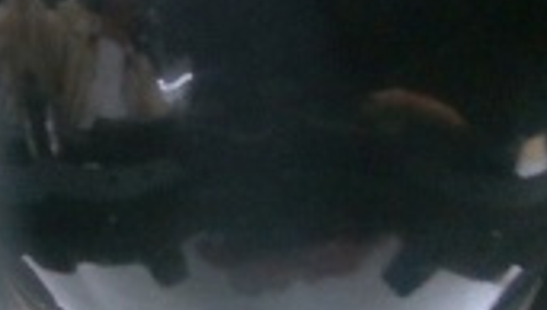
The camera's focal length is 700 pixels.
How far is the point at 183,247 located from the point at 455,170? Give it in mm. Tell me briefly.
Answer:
Roughly 23 mm in a straight line.
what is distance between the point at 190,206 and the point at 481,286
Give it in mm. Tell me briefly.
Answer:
About 28 mm, straight-line.
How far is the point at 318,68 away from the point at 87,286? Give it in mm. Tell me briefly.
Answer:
Just about 30 mm.
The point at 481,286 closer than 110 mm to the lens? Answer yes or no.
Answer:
yes
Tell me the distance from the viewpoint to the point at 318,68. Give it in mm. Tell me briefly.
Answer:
Around 51 mm.
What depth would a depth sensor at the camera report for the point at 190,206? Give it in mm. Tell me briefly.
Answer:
About 56 mm.
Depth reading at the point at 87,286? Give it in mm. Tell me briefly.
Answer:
Approximately 64 mm.
